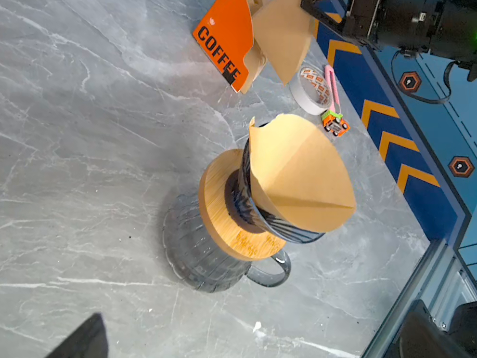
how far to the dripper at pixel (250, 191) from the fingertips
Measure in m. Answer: About 0.14 metres
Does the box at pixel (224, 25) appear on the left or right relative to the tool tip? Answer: Left
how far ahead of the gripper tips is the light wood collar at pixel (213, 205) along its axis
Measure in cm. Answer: About 17 centimetres
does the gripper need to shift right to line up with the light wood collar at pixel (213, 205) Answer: No
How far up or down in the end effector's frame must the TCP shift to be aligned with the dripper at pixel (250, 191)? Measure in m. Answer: Down: 0.04 metres
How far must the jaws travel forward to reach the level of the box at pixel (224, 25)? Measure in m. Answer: About 0.44 metres
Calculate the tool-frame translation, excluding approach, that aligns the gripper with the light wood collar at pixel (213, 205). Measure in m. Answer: Left: 0.03 metres, then down: 0.08 metres
